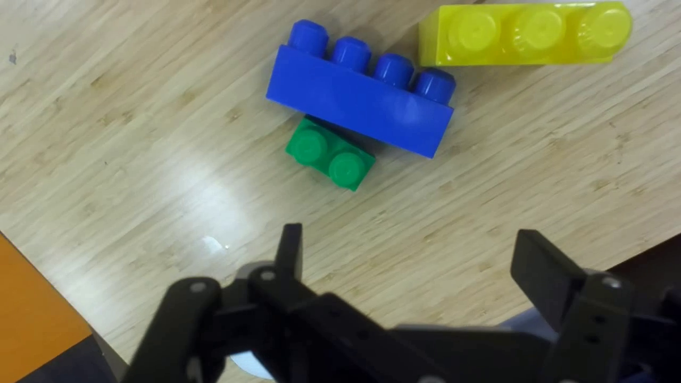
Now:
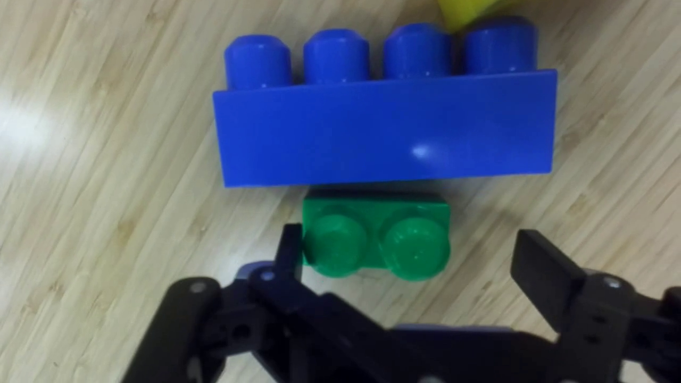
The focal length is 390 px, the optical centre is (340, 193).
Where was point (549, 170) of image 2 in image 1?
[431, 157]
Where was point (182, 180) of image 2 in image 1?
[234, 82]
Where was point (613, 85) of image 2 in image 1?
[487, 130]
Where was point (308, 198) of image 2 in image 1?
[306, 122]
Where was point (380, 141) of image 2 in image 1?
[356, 107]
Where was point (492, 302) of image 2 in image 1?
[381, 223]
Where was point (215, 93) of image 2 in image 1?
[281, 46]
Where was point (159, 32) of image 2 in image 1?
out of view
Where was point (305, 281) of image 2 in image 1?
[282, 170]
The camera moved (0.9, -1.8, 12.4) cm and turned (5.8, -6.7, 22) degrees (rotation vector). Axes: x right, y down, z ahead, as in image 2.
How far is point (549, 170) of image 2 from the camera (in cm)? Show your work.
Same point in image 1: (431, 157)
Lens distortion: small
With the camera's turn undone = (431, 157) rotated by (-5.8, 6.7, -22) degrees = (465, 154)
Shift in x = 465 − 549 = -84 px
Pixels from centre = 465 − 340 = 125 px
Depth = (focal length × move right − pixels from centre × move ahead) ÷ shift = (390 × 0.9 − 125 × 12.4) ÷ (-84) = (351 − 1550) ÷ (-84) = -1199 ÷ (-84) = 14.3 cm
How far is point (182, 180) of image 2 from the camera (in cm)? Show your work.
Same point in image 1: (234, 82)
Lens distortion: small
With the camera's turn undone = (234, 82) rotated by (-5.8, 6.7, -22) degrees = (257, 162)
Shift in x = 257 − 182 = 75 px
Pixels from centre = 257 − 340 = -83 px
Depth = (focal length × move right − pixels from centre × move ahead) ÷ shift = (390 × 0.9 − (-83) × 12.4) ÷ 75 = (351 − (-1029.2)) ÷ 75 = 1380.2 ÷ 75 = 18.4 cm
